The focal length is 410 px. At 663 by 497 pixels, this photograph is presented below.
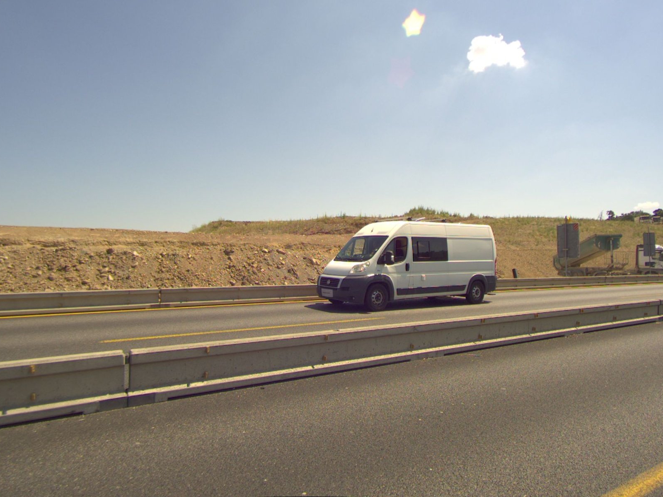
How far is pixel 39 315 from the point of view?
27.8 ft

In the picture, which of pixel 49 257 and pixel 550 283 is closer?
pixel 49 257

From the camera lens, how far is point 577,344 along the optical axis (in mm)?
6962

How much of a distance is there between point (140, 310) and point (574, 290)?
16.6 meters

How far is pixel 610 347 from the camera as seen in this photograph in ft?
22.4

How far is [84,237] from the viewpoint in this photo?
34.0 meters

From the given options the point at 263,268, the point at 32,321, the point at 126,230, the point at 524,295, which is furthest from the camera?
the point at 126,230

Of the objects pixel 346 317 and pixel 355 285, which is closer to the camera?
pixel 346 317

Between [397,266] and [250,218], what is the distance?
63.2m

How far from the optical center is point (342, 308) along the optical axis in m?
10.7

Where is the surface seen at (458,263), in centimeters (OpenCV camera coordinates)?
(388, 43, 1273)

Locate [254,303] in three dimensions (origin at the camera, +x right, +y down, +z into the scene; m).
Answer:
(-2.22, 1.50, 11.52)

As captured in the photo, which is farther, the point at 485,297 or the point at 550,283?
the point at 550,283

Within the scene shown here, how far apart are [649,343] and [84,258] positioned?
53.8ft

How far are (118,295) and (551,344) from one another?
9.59 m

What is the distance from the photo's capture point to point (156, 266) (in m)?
15.3

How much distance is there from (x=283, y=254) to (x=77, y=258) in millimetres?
8394

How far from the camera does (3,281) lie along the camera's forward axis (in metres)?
13.0

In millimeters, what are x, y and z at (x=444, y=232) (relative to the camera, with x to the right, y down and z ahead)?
(3375, -457, 12463)

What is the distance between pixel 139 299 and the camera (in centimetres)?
1037

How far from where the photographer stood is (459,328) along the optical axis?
6.58 meters

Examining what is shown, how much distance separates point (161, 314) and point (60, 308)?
2.70 meters

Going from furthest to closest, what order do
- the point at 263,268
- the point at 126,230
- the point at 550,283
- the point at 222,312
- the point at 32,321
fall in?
the point at 126,230
the point at 550,283
the point at 263,268
the point at 222,312
the point at 32,321
